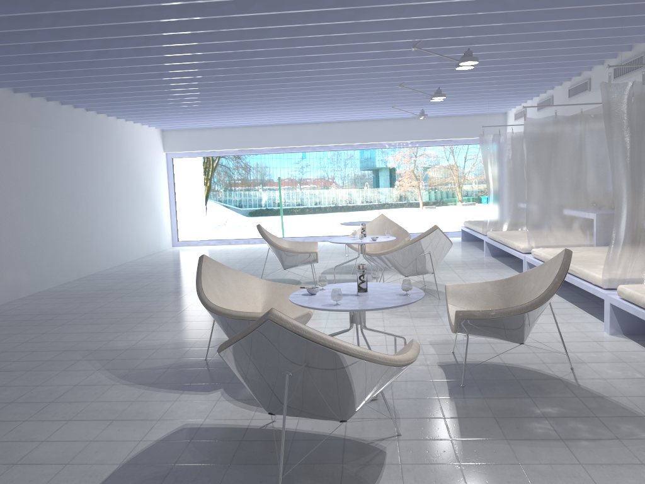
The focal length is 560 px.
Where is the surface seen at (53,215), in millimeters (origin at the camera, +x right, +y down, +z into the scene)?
(-3613, -352, 7513)

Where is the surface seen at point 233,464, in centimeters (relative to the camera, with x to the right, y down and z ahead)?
(-39, 98, 247)

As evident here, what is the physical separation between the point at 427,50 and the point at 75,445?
4719 mm

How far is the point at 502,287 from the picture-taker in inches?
151

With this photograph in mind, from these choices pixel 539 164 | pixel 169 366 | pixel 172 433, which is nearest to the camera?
pixel 172 433

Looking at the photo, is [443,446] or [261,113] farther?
[261,113]

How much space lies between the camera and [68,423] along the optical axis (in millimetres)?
2982

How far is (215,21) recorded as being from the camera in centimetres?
440

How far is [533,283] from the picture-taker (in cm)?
362

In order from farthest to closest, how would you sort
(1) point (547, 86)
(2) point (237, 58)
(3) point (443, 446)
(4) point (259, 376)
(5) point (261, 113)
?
1. (5) point (261, 113)
2. (1) point (547, 86)
3. (2) point (237, 58)
4. (3) point (443, 446)
5. (4) point (259, 376)

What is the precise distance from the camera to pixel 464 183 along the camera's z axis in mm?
13000

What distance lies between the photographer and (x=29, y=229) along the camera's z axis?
6.97 m

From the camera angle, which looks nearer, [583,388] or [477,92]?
[583,388]

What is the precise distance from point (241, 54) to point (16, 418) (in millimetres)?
3780

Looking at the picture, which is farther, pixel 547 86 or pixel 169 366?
pixel 547 86

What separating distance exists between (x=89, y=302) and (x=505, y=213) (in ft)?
19.6

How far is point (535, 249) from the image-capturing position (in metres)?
6.17

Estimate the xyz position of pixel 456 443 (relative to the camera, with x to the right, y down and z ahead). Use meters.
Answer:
(0.62, 0.93, 2.57)

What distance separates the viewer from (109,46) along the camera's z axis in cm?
484

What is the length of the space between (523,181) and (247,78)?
448cm

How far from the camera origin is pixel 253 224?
13493 millimetres

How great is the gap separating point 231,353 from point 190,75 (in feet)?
15.3

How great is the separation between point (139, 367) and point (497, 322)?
2.41 m
